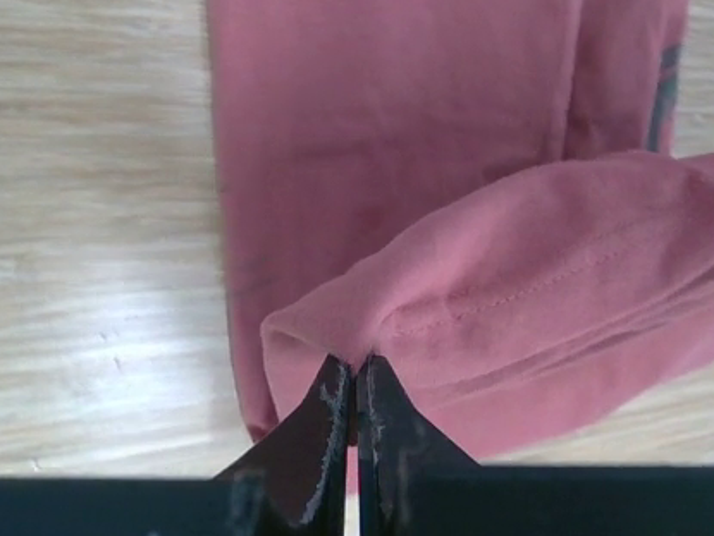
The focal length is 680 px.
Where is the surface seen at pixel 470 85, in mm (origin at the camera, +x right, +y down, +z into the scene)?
(46, -73, 271)

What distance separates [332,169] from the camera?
26.1 cm

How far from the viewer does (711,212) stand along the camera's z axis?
7.31 inches

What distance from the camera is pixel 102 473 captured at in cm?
26.1

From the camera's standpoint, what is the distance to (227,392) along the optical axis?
27.3cm

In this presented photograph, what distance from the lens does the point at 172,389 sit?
26.4 centimetres

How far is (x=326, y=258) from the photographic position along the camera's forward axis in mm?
265

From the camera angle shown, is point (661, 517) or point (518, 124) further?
point (518, 124)

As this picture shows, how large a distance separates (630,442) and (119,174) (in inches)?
11.76

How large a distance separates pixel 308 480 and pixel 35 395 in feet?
0.67

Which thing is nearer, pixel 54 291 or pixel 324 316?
pixel 324 316

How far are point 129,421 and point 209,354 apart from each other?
0.04 m

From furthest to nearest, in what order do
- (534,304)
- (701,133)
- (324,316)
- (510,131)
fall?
(701,133), (510,131), (534,304), (324,316)

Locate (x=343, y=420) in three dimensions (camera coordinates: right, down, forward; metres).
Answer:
(-0.002, 0.023, 0.101)

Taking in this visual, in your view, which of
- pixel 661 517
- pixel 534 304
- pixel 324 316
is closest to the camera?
pixel 661 517

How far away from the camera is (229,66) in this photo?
9.52 inches

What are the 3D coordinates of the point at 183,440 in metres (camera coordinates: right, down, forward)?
(-0.069, 0.069, 0.270)

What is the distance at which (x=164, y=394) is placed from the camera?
0.862ft

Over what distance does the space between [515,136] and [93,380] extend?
0.19 meters

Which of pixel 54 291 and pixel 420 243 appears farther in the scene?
pixel 54 291

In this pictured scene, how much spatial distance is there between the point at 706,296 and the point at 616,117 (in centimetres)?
10.6

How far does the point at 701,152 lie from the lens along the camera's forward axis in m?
0.34

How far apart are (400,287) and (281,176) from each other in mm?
106
